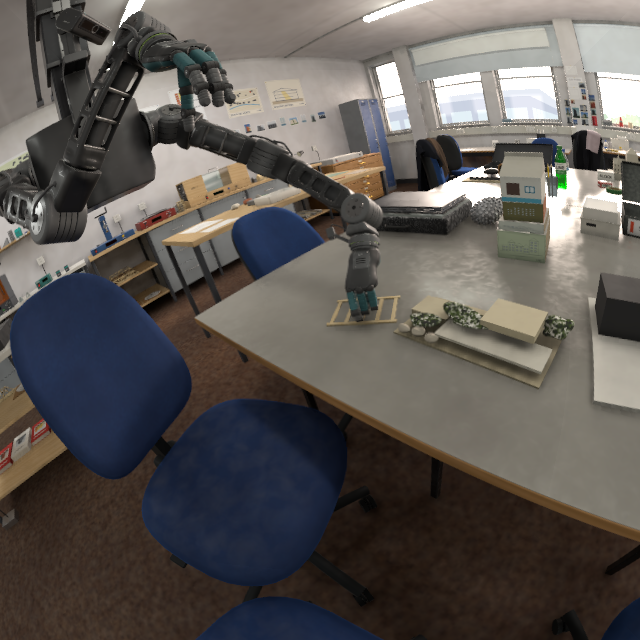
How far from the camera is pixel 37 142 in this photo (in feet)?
1.577

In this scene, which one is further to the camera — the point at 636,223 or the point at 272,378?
the point at 272,378

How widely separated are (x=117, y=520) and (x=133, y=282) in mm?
3002

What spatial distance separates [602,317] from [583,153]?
357.0cm

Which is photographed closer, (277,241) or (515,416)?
(515,416)

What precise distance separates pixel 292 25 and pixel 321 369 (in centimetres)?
421.4

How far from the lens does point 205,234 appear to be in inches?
61.55

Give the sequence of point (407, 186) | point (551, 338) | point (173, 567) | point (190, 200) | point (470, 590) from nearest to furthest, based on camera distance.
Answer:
point (551, 338), point (470, 590), point (173, 567), point (190, 200), point (407, 186)

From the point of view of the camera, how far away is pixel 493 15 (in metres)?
2.488

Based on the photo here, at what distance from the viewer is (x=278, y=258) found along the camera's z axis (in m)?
1.231

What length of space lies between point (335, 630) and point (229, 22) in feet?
13.631

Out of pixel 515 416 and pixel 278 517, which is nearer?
pixel 515 416

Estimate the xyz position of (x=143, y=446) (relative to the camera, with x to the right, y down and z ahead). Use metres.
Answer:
(-0.428, 0.307, 0.649)

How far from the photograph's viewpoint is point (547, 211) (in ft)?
2.296

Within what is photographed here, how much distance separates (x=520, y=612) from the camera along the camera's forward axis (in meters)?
0.484

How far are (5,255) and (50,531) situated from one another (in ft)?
9.663

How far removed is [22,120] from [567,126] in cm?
712.4

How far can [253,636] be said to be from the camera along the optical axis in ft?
1.155

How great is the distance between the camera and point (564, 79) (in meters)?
2.735

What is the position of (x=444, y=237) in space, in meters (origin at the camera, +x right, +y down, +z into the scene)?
(0.407, -0.269, 0.963)

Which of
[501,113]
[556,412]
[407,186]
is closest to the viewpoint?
[556,412]

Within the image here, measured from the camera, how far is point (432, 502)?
2.966ft

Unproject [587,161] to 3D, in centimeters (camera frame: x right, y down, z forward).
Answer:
(291.4, -172.7, 229.1)
